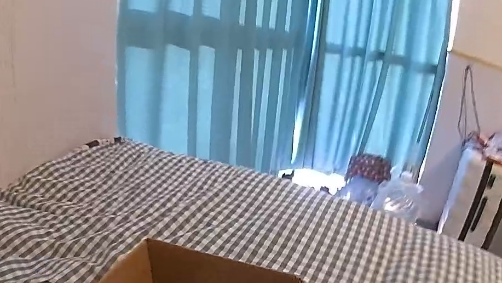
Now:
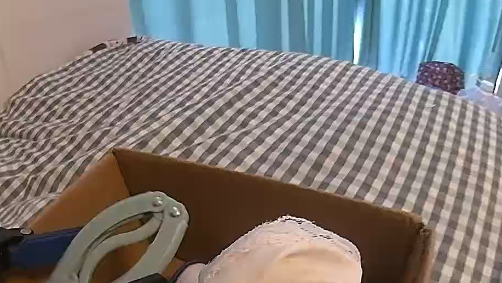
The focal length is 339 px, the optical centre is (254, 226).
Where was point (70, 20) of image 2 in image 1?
[72, 115]
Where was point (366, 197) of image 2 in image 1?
[283, 270]
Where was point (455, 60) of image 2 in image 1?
[384, 151]
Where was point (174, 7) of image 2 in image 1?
[147, 109]
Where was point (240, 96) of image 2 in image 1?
[205, 203]
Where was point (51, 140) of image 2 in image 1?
[68, 217]
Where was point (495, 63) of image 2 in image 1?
[419, 153]
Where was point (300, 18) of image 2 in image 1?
[248, 119]
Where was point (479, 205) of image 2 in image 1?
[355, 273]
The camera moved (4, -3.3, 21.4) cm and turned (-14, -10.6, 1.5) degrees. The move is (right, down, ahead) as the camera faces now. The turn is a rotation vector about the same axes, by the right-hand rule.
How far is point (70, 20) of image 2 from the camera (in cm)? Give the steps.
Match in image 1: (72, 115)
Lens distortion: too large to triangulate
Depth ≈ 53.3 cm
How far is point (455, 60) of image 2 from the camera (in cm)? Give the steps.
Match in image 1: (384, 151)
Lens distortion: too large to triangulate
Depth ≈ 159.7 cm
